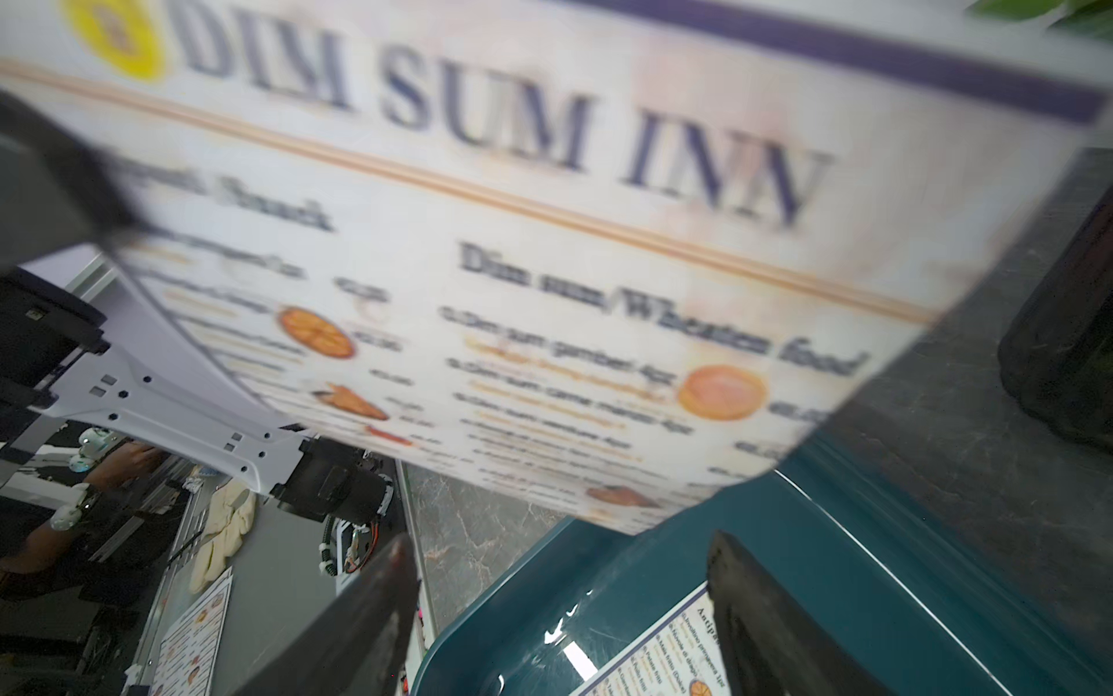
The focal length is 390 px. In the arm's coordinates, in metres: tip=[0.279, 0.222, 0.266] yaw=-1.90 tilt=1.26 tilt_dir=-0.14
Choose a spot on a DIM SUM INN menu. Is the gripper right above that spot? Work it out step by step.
DIM SUM INN menu: pixel (558, 242)
Spot straight below the gripper: (756, 663)
Error right in the image: about 0.034 m (measured parallel to the ground, though from here the point appears left of the landing spot)
Error up in the image: about 0.023 m
Image right, in the arm's axes = (cos(yaw), sin(yaw)) = (cos(-1.90), sin(-1.90)) = (-0.323, -0.946)
Image up, in the arm's axes = (-sin(yaw), cos(yaw)) = (0.946, -0.323)
Move = error right * image right + error up * image up = 0.034 * (-0.323, -0.946) + 0.023 * (0.946, -0.323) = (0.011, -0.040) m
Goal = tip + move = (0.279, 0.222) + (0.011, -0.040) = (0.290, 0.182) m
Length of the move = sqrt(0.011^2 + (-0.040)^2) = 0.041 m
Lined up (within 0.02 m)? 0.041 >= 0.02, so no
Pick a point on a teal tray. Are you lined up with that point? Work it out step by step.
Teal tray: pixel (902, 595)
Spot straight below the gripper: (756, 663)
Error right in the image: about 0.092 m
Error up in the image: about 0.025 m
Image right, in the arm's axes = (cos(yaw), sin(yaw)) = (cos(-1.90), sin(-1.90)) = (-0.323, -0.946)
Image up, in the arm's axes = (-sin(yaw), cos(yaw)) = (0.946, -0.323)
Move = error right * image right + error up * image up = 0.092 * (-0.323, -0.946) + 0.025 * (0.946, -0.323) = (-0.006, -0.095) m
Goal = tip + move = (0.279, 0.222) + (-0.006, -0.095) = (0.273, 0.127) m
Length of the move = sqrt((-0.006)^2 + (-0.095)^2) = 0.095 m
Lined up (within 0.02 m)? 0.095 >= 0.02, so no
